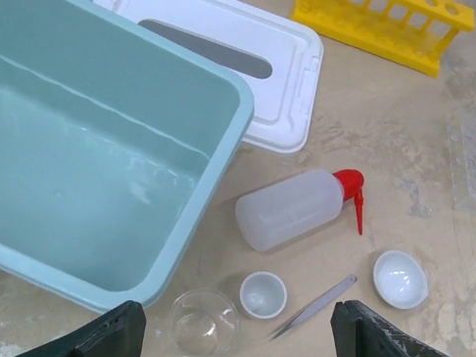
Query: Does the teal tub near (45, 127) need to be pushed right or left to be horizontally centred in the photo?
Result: Right.
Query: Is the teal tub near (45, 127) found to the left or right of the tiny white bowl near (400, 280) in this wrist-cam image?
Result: Left.
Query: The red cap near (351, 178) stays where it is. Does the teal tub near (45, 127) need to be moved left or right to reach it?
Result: Right.
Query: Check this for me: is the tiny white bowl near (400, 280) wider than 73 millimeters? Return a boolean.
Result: False
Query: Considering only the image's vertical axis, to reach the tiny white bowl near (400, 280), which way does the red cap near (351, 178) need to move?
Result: Down.
